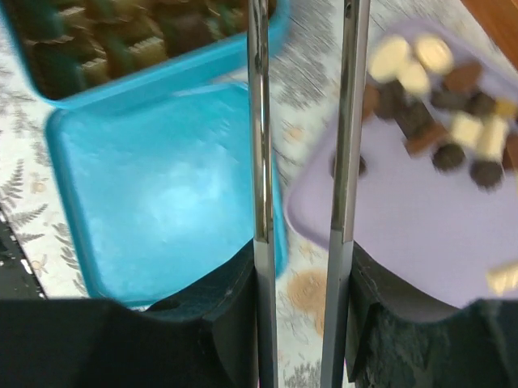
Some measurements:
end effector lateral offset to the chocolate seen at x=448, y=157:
12.9 cm to the right.
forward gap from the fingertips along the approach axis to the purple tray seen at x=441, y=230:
11.2 cm.
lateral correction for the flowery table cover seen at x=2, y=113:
Left.
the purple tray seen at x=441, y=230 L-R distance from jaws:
13.3 cm to the right.
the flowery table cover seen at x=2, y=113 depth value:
29.4 cm.
